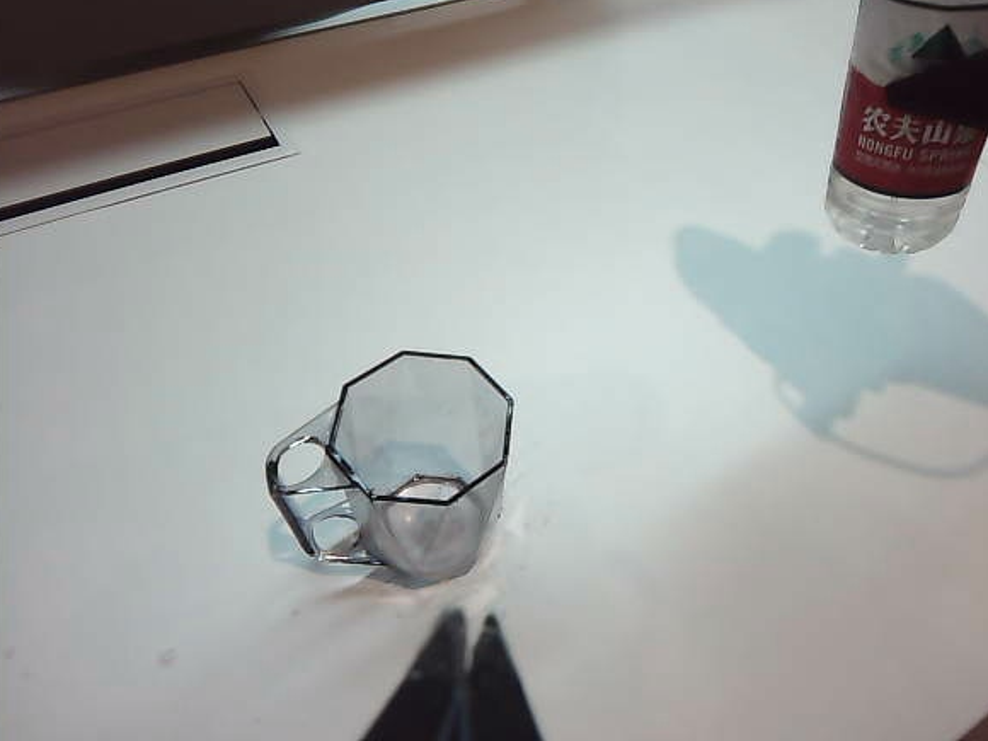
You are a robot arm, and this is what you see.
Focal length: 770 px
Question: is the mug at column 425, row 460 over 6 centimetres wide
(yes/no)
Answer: yes

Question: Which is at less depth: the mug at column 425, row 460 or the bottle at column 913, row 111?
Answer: Pretty sure it's the bottle.

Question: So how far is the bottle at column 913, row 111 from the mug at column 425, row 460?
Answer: ~0.29 metres

